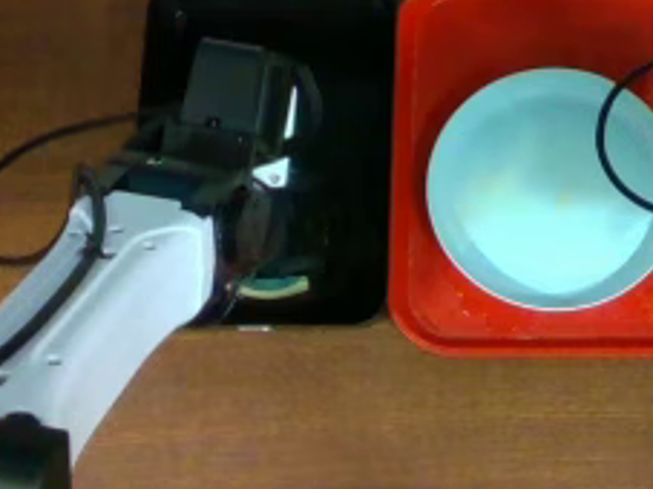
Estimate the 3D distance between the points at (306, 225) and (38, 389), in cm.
34.8
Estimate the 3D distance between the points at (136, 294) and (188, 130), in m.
0.159
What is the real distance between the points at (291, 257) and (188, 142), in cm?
14.3
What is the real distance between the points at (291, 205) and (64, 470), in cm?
37.6
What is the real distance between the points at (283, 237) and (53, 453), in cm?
38.0
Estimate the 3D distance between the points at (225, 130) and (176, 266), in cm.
12.2
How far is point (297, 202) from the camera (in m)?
0.822
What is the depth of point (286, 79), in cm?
74.1
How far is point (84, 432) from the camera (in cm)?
52.1
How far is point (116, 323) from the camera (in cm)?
54.0
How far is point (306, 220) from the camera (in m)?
0.822
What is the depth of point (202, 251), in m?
0.614
